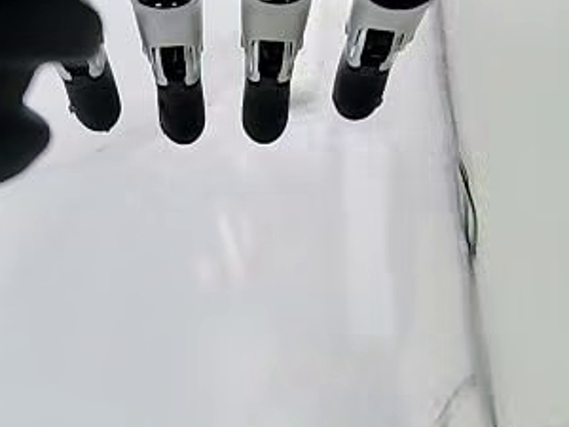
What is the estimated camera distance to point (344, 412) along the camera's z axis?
549 mm

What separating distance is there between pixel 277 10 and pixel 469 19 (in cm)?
44.3

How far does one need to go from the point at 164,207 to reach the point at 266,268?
128 millimetres

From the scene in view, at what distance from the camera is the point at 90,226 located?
2.038ft

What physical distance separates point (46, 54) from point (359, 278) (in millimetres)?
542

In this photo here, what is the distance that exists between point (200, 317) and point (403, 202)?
234mm

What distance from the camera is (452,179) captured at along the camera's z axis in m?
0.620

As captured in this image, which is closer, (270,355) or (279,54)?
(279,54)

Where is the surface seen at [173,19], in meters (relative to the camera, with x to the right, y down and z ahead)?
(-0.026, -0.046, 0.140)

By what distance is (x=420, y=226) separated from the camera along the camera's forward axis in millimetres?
610

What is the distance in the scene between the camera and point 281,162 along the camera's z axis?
2.107 ft

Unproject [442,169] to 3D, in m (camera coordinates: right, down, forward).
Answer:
(0.159, -0.044, 0.632)

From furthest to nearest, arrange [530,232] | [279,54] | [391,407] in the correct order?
[391,407], [530,232], [279,54]

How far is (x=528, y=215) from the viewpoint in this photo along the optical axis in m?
0.432

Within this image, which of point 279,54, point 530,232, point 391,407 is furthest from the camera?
point 391,407

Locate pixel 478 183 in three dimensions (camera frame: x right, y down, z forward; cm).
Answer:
(16.3, -2.5, 52.9)

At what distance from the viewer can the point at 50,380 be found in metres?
0.564

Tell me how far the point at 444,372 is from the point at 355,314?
0.300 ft

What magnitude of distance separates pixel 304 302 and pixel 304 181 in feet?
0.423

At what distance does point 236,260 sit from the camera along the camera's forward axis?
1.980 ft

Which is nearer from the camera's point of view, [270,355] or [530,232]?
[530,232]

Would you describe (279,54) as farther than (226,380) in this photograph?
No

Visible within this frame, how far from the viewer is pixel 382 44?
16.2 centimetres
